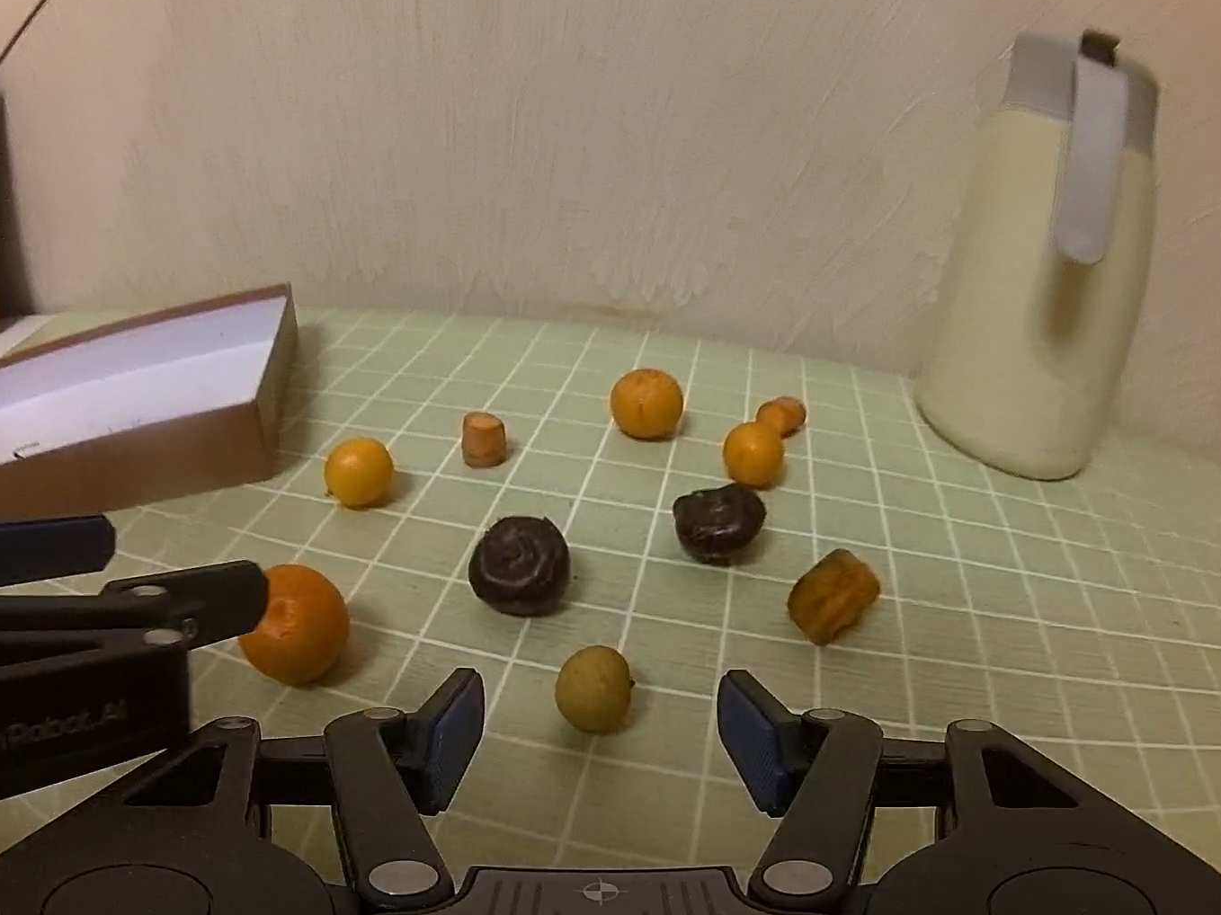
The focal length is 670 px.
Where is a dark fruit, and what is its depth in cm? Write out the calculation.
Pixel: (519, 572)
Edge pixels: (468, 566), (570, 566)
Size in the image = 570 - 468 = 102 px
True size: about 4.2 cm
Depth = focal length * true size / size in the image = 670 * 4.2 / 102 = 27.6 cm
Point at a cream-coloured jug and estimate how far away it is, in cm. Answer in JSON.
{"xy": [1043, 284], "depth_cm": 29.2}
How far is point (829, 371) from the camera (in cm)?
45.6
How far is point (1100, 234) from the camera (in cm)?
22.9
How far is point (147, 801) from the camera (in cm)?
6.6
